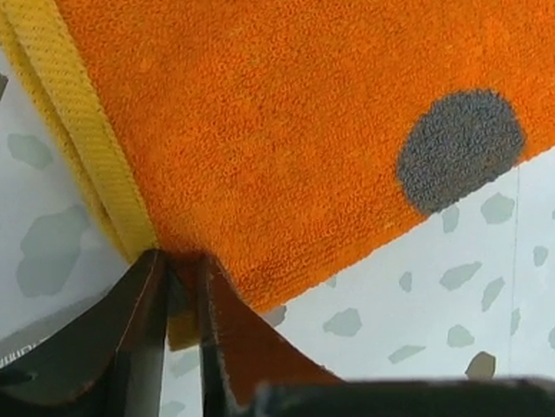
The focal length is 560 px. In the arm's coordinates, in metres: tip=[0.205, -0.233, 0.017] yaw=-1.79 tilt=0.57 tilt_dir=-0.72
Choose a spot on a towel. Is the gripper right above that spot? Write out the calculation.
Towel: at (282, 37)
Going straight down, the gripper lands at: (180, 264)
Offset right in the picture ~ 0.024 m
Offset up in the picture ~ 0.059 m
Picture right, in the arm's axes = (cos(yaw), sin(yaw)) = (cos(-1.79), sin(-1.79)) = (-0.217, -0.976)
Picture up, in the arm's axes = (-sin(yaw), cos(yaw)) = (0.976, -0.217)
Move = offset right * picture right + offset up * picture up = 0.024 * (-0.217, -0.976) + 0.059 * (0.976, -0.217) = (0.052, -0.036) m
Goal = tip + move = (0.205, -0.233) + (0.052, -0.036) = (0.257, -0.269) m
Length of the move = sqrt(0.052**2 + (-0.036)**2) = 0.063 m
Lined up (within 0.02 m)? 0.063 >= 0.02, so no
